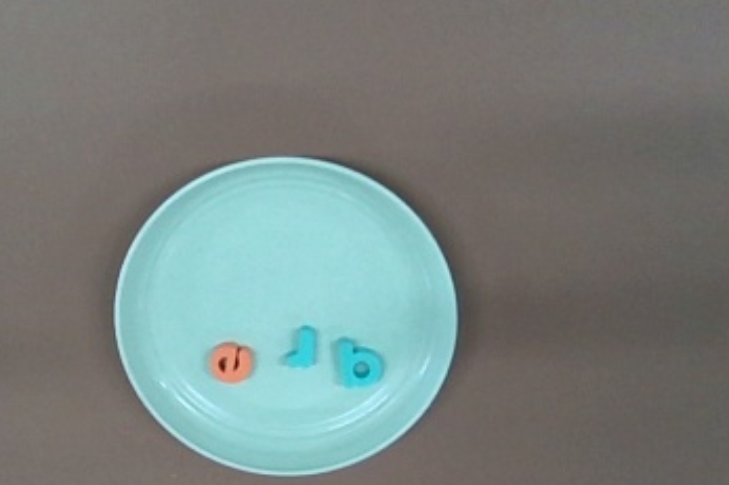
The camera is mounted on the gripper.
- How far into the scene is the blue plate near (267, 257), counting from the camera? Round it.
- Roughly 19 inches from the viewpoint.
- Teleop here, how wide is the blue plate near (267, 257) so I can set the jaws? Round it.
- Roughly 8 inches.
